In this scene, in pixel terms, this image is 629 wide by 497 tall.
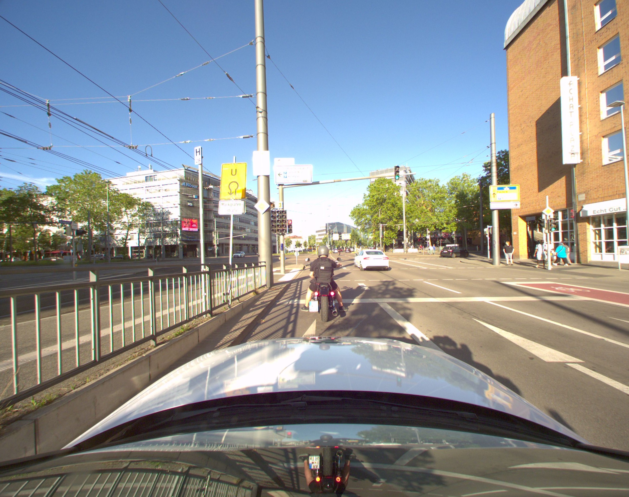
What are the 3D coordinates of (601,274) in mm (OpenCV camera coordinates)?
(13788, 1312, 11475)

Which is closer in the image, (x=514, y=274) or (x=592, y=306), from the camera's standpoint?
(x=592, y=306)

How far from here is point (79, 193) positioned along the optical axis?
4739 centimetres

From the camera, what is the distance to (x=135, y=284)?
257 centimetres

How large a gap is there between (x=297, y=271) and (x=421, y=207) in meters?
54.4

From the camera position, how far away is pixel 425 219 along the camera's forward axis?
193 feet

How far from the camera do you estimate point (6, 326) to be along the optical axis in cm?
500

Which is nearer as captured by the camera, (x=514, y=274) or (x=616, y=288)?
(x=616, y=288)

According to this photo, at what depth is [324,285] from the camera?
495 centimetres

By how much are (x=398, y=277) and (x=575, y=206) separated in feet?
47.7

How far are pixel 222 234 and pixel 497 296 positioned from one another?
3115 inches

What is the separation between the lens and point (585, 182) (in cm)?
1548

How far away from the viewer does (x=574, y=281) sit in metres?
9.92

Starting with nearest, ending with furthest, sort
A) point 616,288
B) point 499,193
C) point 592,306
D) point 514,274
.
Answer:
point 592,306 < point 616,288 < point 514,274 < point 499,193

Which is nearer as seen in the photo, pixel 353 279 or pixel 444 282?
pixel 444 282

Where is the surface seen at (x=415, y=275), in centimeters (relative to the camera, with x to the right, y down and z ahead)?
(528, 152, 1291)

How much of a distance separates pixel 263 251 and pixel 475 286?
6007 centimetres

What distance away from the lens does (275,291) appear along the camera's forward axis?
7.79 m

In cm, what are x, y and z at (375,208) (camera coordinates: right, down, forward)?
(1640, -1124, 6886)

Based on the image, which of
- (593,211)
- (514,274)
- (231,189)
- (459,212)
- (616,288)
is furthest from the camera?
(459,212)

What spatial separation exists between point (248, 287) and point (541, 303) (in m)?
7.82

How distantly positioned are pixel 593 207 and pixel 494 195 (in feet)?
17.0

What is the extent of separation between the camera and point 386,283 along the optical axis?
991 centimetres
